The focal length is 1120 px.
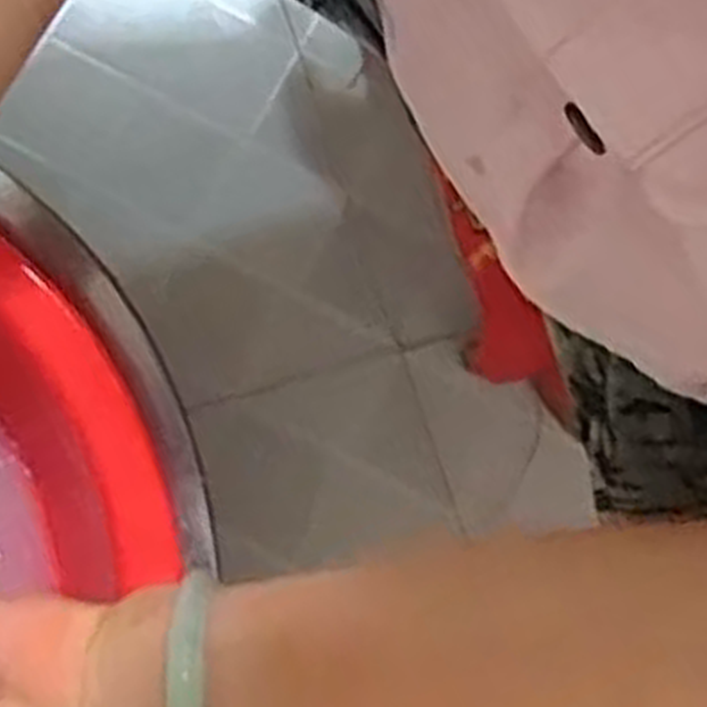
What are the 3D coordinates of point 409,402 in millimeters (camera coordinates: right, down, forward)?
(31, 27, 686)

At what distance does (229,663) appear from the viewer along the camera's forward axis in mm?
326

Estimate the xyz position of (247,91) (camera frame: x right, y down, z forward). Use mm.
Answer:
(-66, -166, 700)

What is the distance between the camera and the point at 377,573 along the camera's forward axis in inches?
13.28

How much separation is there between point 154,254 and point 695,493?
1.197 feet

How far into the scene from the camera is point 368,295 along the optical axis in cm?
70.4

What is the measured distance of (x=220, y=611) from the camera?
338mm

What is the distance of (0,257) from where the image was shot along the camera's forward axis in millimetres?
478

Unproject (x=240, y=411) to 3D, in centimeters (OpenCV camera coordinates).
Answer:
(-6.8, 3.3, 67.3)

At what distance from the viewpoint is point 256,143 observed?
2.296ft

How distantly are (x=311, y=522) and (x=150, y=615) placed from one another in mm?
317

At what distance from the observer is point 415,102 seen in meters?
0.34

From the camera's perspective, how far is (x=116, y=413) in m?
0.50

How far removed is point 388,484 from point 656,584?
0.37 m

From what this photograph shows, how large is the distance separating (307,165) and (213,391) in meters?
0.16

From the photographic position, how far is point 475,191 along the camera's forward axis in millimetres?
322
